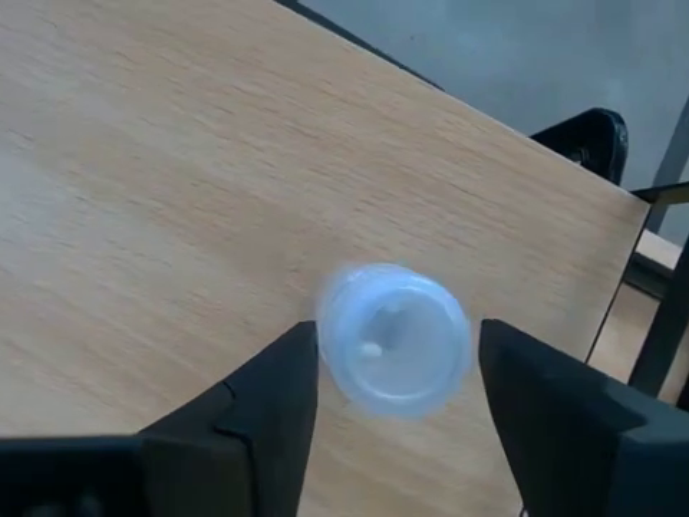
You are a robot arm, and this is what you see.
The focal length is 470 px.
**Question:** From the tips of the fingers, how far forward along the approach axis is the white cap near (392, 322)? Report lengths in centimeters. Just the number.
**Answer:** 1.4

